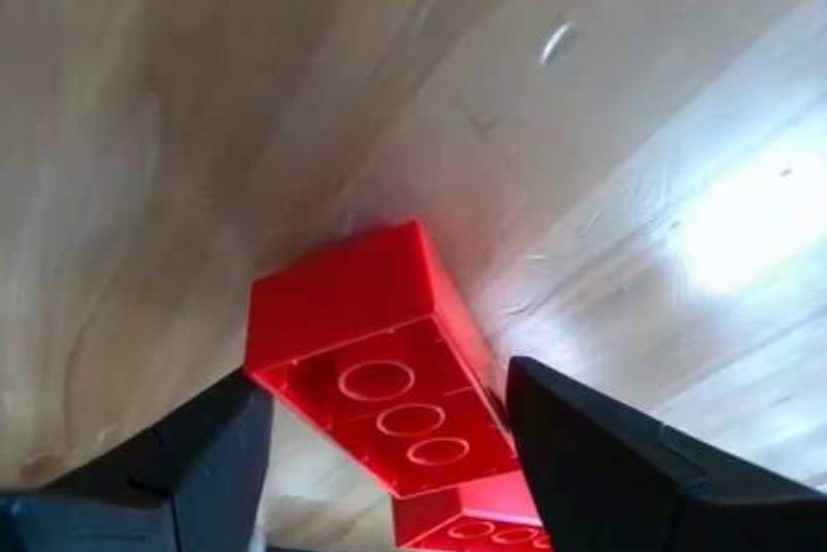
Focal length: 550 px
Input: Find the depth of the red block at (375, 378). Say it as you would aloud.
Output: ten centimetres
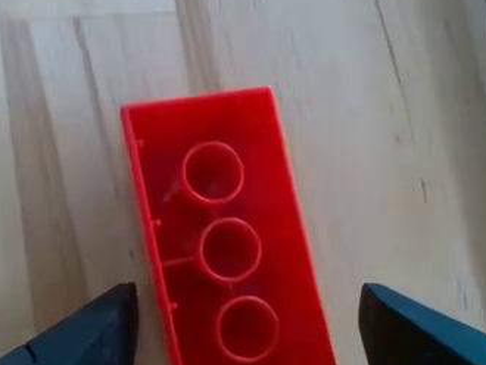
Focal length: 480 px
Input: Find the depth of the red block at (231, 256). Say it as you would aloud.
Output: ten centimetres
